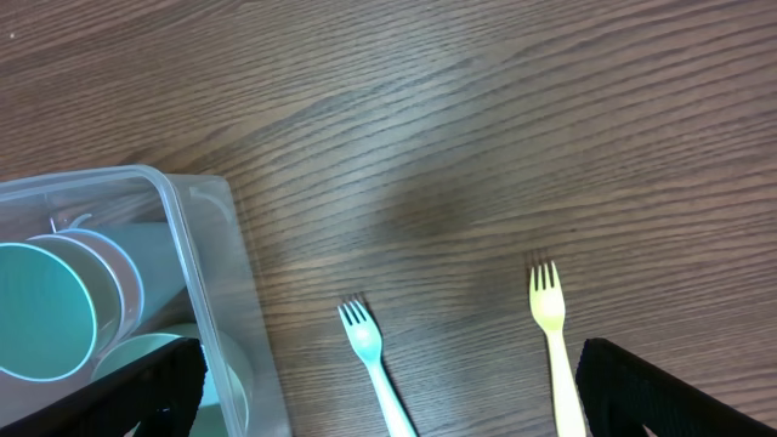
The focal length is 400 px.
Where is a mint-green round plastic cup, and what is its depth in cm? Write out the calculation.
Pixel: (46, 307)
Endpoints: (48, 251), (48, 380)
Size in the image = 380 - 251 = 129 px
Actual size ~ 6.9 cm
Depth = focal length * actual size / size in the image = 400 * 6.9 / 129 = 21.4 cm
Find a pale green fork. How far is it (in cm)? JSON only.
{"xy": [546, 296], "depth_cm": 30.2}
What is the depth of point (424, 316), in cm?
31.8
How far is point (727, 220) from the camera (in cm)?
28.9
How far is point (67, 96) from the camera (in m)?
0.310
